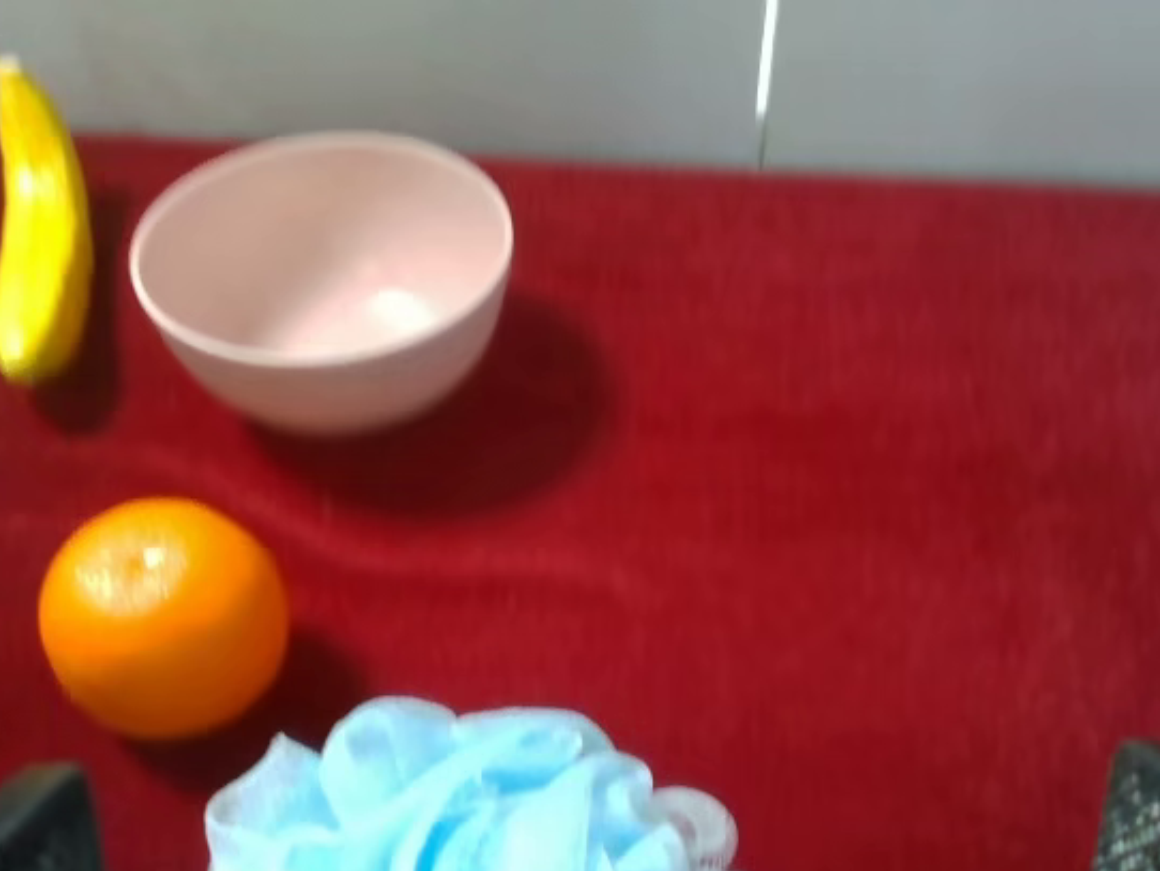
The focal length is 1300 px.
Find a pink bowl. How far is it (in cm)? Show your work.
Pixel: (326, 373)
Edges: (131, 283), (506, 283)
Apparent span = 506 - 131 = 375 px
Real span ≈ 14.1 cm
Depth = focal length · real span / apparent span = 1300 · 14.1 / 375 = 48.9 cm
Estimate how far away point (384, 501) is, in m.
0.514
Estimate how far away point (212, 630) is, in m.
0.399
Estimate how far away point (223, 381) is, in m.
0.489
